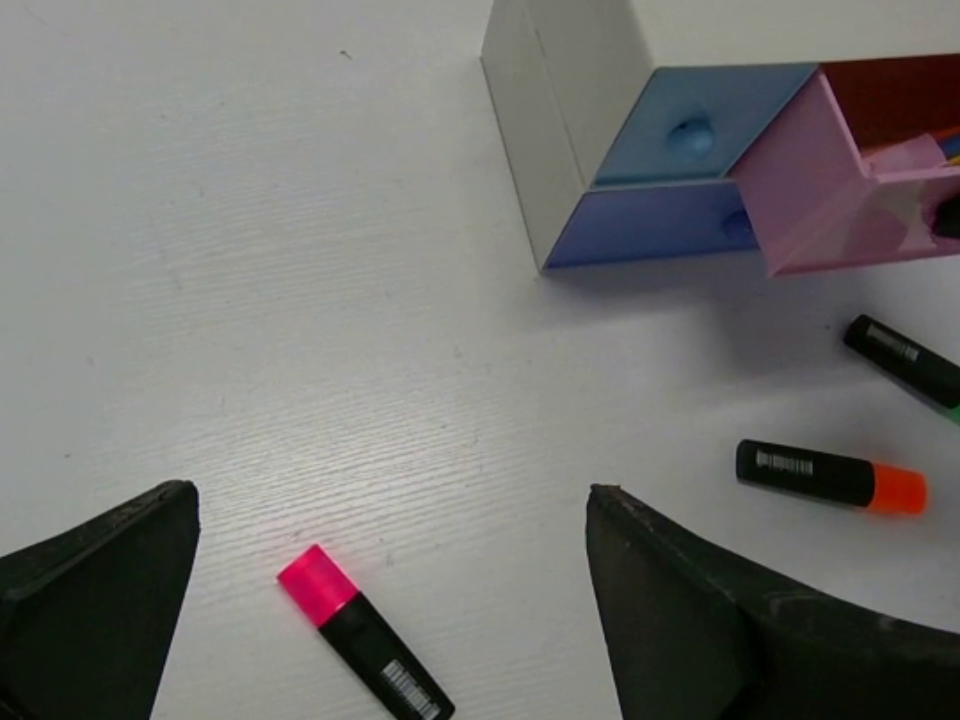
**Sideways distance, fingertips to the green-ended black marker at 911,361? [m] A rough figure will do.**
0.30 metres to the right

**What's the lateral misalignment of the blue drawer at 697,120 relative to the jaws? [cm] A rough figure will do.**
13 centimetres to the right

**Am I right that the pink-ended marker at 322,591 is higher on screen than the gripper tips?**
no

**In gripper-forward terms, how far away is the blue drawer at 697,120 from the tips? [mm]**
218 millimetres

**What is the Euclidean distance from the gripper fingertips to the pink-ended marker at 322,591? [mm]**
199 millimetres

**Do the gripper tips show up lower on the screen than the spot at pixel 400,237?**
yes

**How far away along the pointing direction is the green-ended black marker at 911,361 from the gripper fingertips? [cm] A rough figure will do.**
21 centimetres

